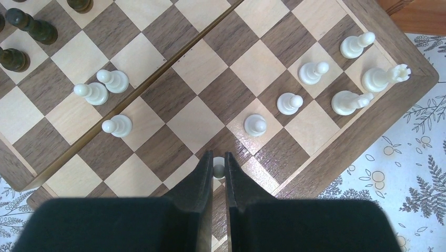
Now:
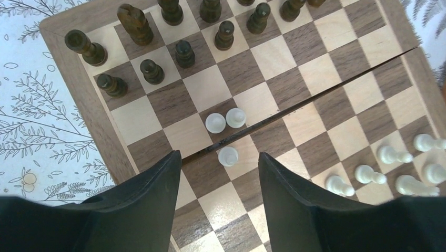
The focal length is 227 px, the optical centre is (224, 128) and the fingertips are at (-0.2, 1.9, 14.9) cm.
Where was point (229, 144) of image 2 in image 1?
[120, 112]
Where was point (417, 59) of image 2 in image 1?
out of view
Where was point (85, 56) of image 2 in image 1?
out of view
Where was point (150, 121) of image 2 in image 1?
[29, 111]
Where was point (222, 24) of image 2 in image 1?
out of view
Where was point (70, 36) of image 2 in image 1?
out of view
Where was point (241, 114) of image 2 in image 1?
[121, 76]
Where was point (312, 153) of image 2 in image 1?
[219, 97]
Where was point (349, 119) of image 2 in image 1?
[253, 46]
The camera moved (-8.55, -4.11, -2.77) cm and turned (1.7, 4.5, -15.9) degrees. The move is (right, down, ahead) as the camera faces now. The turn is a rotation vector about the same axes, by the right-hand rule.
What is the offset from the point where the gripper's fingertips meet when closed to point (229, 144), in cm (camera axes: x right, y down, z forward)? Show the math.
Match in image 1: (120, 112)
Lens distortion: small
With the camera's turn undone = (120, 112) rotated by (-1.7, -4.5, 15.9) degrees = (106, 87)
Parallax in x = 106 - 229 = -123 px
Pixels from centre = 106 - 224 = -118 px
Depth = (focal length * move right - pixels from centre * move ahead) / parallax = (227 * (-8.55) - (-118) * (-2.77)) / (-123) = (-1940.85 - 326.86) / (-123) = -2267.71 / (-123) = 18.4 cm
Right of the camera = (x - centre x) * depth / focal length = (229 - 224) * 18.4 / 227 = 0.4 cm
Down from the camera = (y - centre y) * depth / focal length = (144 - 128) * 18.4 / 227 = 1.3 cm
From the fingertips = (right, down, depth) - fingertips = (0.4, 1.3, 18.4) - (-0.2, 1.9, 14.9) = (0.6, -0.6, 3.5) cm
Would the fingertips close on that exact spot? no
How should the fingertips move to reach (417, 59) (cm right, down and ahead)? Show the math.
Match in image 1: out of view, so can't triangulate
Estimated depth ≈ 20.1 cm
Right of the camera ≈ 17.4 cm
Down from the camera ≈ -6.2 cm
From the fingertips = (right, down, depth) - fingertips = (17.4, -6.2, 20.1) - (-0.2, 1.9, 14.9) = (17.6, -8.1, 5.2) cm
Would the fingertips close on that exact spot? no
